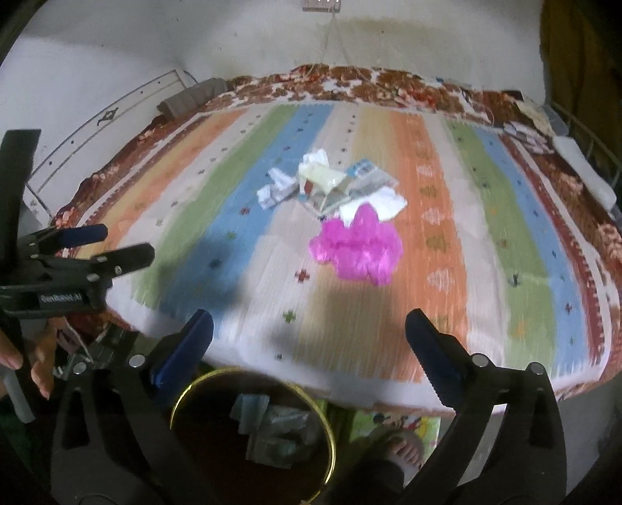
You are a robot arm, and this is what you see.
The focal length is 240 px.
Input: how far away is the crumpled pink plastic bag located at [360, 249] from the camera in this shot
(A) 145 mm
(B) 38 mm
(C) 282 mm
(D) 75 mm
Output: C
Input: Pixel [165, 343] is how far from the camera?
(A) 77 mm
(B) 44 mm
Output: A
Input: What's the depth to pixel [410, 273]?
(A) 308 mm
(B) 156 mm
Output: A
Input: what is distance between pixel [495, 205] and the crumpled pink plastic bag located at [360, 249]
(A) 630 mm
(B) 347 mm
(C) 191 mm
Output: B
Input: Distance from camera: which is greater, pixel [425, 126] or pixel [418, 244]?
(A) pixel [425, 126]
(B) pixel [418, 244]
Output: A
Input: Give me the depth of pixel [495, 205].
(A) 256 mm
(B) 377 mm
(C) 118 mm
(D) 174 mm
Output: B
